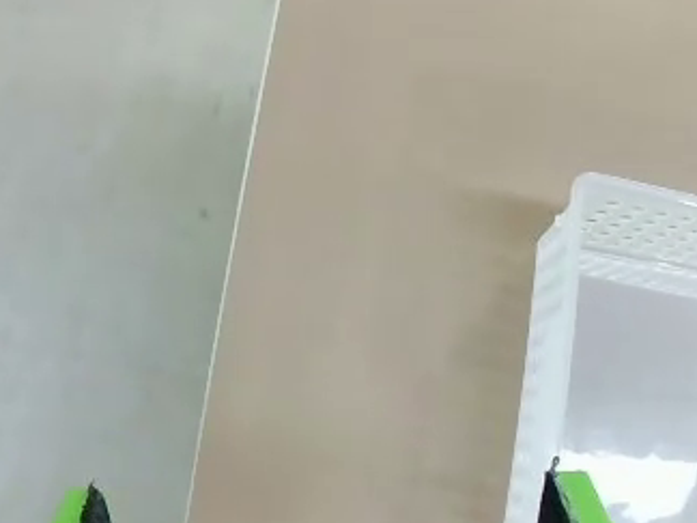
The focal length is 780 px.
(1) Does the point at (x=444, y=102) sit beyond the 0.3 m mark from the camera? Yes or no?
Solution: yes
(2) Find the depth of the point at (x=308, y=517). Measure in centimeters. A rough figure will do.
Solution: around 35 cm
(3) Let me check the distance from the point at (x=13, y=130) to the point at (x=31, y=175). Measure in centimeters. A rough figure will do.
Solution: around 9 cm
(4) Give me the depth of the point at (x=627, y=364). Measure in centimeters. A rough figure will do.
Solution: around 37 cm
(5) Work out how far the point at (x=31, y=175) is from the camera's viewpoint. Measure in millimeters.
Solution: around 1265 mm
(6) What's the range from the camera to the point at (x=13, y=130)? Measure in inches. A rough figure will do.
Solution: around 50 in
